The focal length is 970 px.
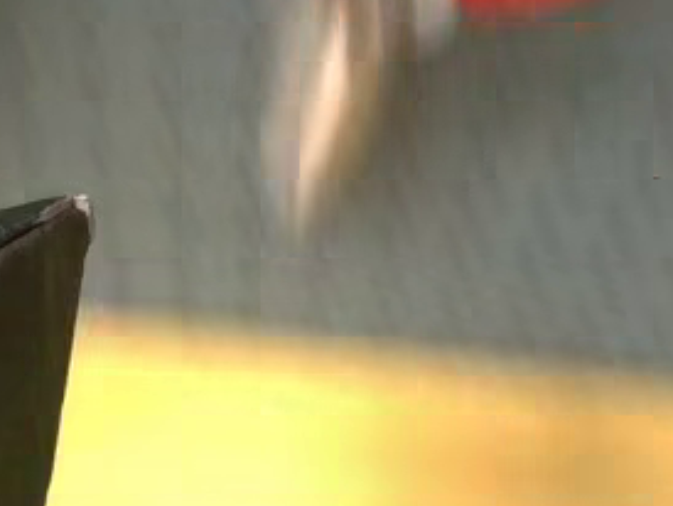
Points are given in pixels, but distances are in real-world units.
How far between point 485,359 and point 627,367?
0.051 meters

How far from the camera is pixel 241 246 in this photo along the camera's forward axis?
0.336 metres

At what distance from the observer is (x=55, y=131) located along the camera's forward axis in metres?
0.311

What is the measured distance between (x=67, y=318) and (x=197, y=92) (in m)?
0.198

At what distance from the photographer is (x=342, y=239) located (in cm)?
32.6

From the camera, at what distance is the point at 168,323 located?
371 millimetres

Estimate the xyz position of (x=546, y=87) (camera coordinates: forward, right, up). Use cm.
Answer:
(27.0, 5.9, 4.7)

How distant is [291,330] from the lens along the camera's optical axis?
1.182 ft

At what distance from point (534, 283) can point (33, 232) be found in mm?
259

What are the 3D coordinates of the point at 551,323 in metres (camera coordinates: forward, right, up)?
(0.341, 0.075, -0.024)

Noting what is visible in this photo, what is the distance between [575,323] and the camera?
340mm

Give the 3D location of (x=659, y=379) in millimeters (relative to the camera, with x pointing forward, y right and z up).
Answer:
(354, 116, -45)

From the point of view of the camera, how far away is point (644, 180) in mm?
292

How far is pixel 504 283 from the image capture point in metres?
0.331

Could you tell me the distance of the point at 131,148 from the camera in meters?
0.311
